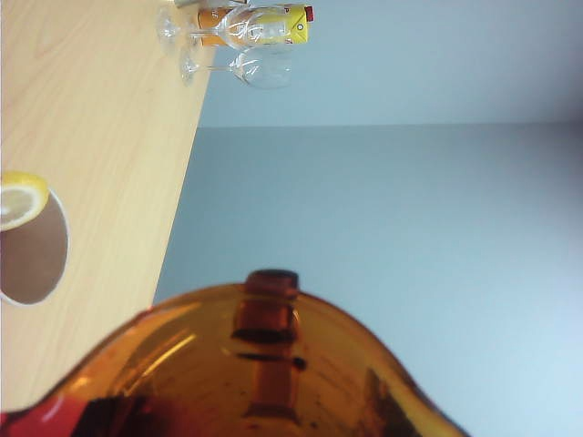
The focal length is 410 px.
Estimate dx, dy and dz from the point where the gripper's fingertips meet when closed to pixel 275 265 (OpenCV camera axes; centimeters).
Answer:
(-9.0, 18.9, 183.6)

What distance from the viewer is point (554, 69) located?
2088mm

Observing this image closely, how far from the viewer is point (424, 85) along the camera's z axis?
7.228 ft

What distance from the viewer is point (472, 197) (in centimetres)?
211.7

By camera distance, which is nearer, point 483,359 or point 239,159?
point 483,359

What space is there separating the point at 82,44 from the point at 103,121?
0.088 metres

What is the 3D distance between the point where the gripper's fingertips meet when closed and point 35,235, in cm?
24.9

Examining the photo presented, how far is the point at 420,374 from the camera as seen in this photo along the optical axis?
1.640 m

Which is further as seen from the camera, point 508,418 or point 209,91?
point 209,91

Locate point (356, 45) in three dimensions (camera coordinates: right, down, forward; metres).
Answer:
(0.291, -0.832, 2.019)

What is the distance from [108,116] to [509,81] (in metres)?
2.201

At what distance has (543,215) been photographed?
2.030 meters

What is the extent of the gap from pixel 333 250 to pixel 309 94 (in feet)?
2.937

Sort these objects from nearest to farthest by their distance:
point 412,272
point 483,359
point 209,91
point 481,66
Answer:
point 483,359 < point 412,272 < point 481,66 < point 209,91

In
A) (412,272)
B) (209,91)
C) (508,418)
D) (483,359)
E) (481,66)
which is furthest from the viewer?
(209,91)

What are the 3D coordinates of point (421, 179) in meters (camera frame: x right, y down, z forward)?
(0.661, -0.198, 2.203)

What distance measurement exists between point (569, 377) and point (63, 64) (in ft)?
6.298

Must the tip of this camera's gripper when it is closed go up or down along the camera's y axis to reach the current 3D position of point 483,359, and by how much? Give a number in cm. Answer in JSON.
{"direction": "down", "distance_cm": 53.0}

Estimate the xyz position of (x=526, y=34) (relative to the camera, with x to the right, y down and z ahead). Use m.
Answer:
(1.074, -0.854, 1.937)

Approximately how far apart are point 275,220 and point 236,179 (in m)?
0.365

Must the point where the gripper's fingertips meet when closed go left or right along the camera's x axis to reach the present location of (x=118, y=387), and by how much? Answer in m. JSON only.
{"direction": "left", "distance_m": 0.024}

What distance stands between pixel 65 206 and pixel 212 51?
2.211 ft

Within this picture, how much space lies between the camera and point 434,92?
7.355 ft

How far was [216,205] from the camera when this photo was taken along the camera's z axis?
2166mm

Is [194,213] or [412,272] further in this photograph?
[194,213]

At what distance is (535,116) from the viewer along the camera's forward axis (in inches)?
92.57

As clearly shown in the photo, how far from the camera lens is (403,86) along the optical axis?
2213 millimetres
